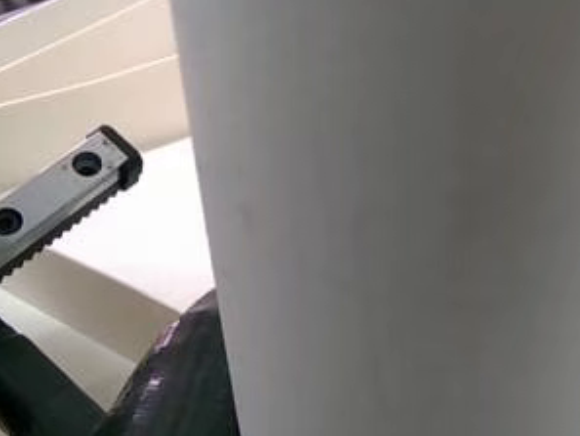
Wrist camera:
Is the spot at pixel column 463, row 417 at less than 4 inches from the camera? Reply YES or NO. YES
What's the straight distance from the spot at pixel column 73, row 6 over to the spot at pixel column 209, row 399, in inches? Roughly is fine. Around 16 inches.
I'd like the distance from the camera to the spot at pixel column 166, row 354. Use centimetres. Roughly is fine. Approximately 7 centimetres.
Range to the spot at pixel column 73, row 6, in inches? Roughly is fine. Estimated at 17 inches.
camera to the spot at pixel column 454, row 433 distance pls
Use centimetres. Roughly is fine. I'd say 5 centimetres.
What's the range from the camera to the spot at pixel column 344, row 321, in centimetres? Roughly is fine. It's about 5 centimetres away.
